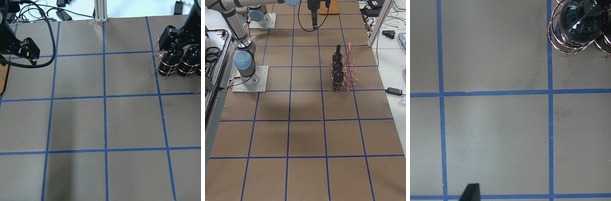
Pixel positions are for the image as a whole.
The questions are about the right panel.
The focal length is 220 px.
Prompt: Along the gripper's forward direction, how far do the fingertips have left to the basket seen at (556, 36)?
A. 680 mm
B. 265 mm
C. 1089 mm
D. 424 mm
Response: B. 265 mm

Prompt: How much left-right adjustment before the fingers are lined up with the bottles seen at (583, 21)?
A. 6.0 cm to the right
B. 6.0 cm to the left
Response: A. 6.0 cm to the right

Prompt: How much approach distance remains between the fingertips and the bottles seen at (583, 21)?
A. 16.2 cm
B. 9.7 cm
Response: A. 16.2 cm

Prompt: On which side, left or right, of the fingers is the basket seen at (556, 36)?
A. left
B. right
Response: B. right

